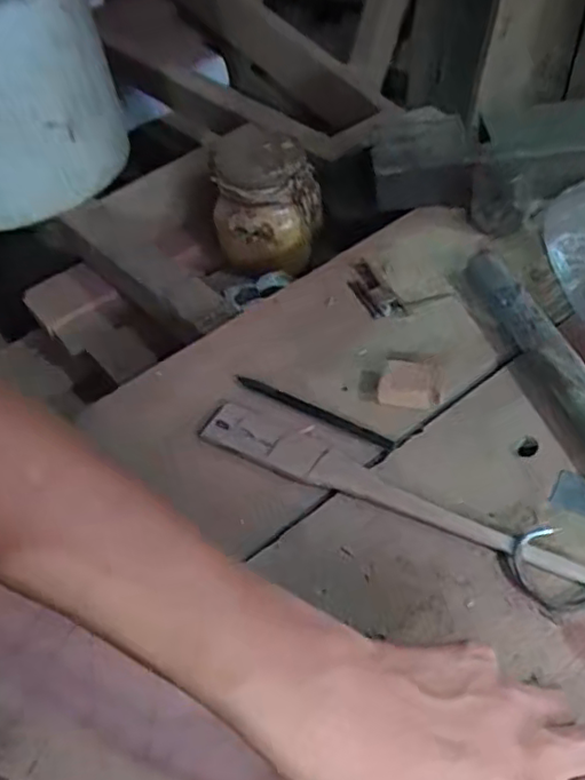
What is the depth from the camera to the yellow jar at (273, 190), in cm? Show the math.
Opposite edges: (255, 125), (255, 274)
Actual size parallel to the image plane: about 16.6 cm
Size in the image = 274 - 125 = 149 px
Focal length: about 680 px
Distance from the camera = focal length * actual size / size in the image = 680 * 16.6 / 149 = 75.8 cm
